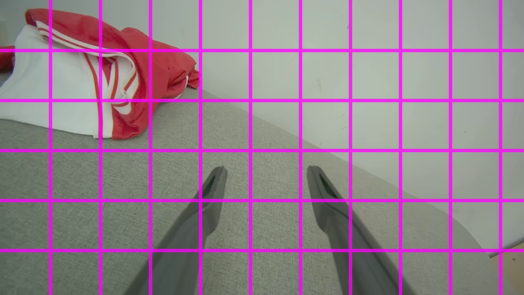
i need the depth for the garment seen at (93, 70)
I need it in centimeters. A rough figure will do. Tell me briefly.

It's about 22 centimeters away.

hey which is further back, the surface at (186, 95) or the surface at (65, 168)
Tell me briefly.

That would be the surface at (186, 95).

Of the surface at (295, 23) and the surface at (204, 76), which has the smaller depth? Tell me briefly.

I'd say the surface at (295, 23).

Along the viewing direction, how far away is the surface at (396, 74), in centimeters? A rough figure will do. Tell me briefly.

The surface at (396, 74) sits about 60 centimeters away.

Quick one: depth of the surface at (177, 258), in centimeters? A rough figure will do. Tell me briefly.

Its depth is about 6 centimeters.

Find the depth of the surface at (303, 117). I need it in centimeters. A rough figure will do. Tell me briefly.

I'd estimate 70 centimeters.

